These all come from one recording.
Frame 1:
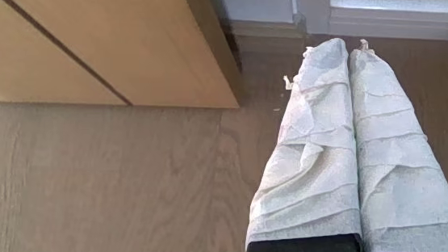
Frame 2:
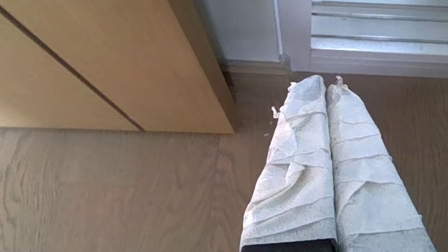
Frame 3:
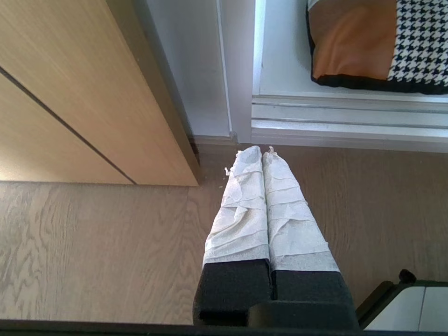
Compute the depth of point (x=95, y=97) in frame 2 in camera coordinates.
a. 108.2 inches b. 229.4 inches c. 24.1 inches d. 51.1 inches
c
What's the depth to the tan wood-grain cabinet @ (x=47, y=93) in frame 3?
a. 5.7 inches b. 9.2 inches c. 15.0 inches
c
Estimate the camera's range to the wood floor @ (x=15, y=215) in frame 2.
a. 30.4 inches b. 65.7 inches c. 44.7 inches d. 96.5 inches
a
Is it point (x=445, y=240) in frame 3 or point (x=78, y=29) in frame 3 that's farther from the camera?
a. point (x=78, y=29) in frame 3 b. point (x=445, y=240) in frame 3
b
